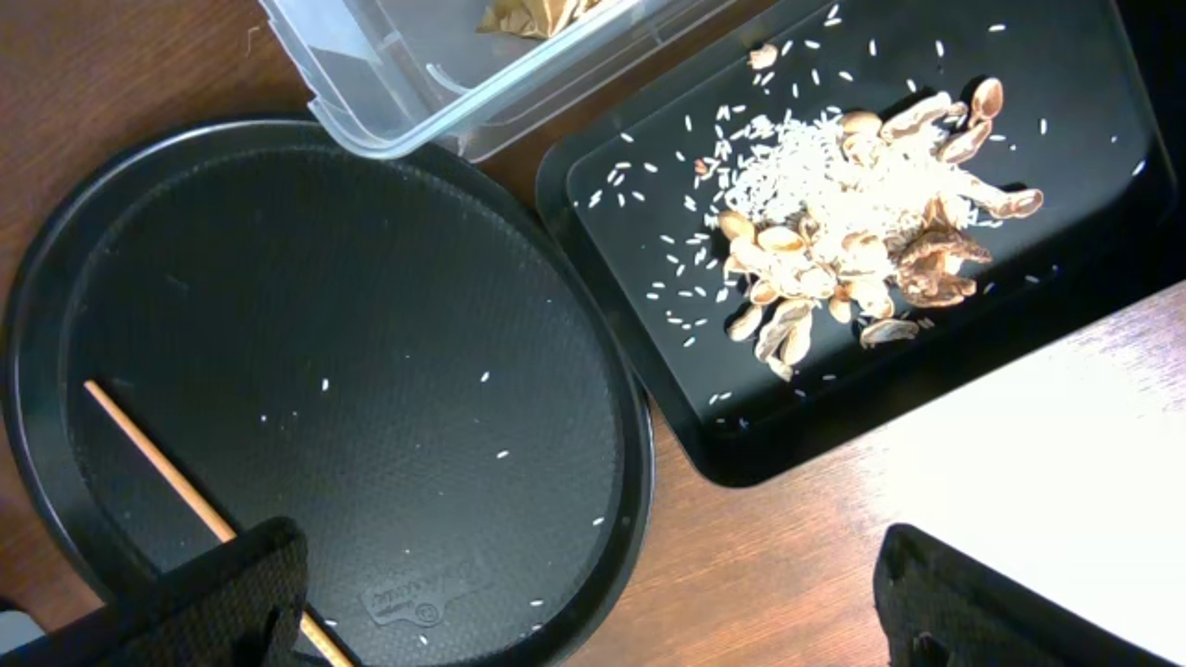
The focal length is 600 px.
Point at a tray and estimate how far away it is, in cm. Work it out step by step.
Position in the image: (1060, 54)
Edge pixels: (610, 321), (1134, 64)
Size in the image = √((1134 − 610)² + (321 − 64)²) = 584 px
Real size ≈ 26.3 cm
Distance = focal length × real size ÷ size in the image = 600 × 26.3 ÷ 584 = 27.0 cm
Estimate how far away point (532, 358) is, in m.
0.320
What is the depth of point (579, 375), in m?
0.320
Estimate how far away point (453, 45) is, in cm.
28.1
